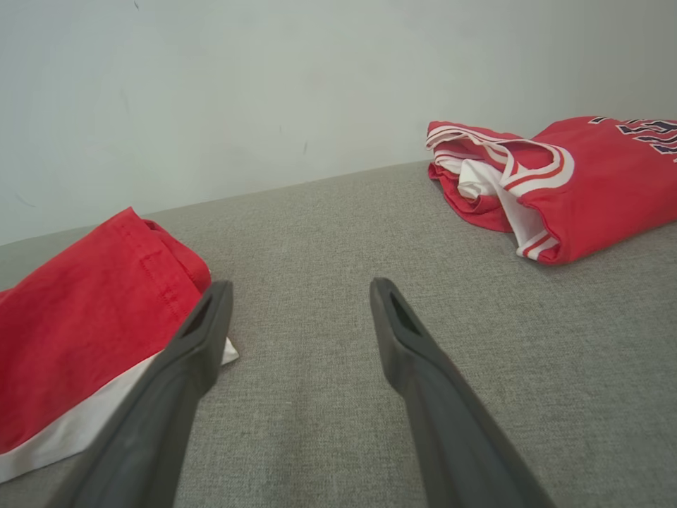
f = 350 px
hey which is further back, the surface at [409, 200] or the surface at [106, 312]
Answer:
the surface at [409, 200]
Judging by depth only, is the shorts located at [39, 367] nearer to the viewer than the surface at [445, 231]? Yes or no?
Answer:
yes
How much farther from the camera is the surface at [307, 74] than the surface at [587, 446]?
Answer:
around 12.9 inches
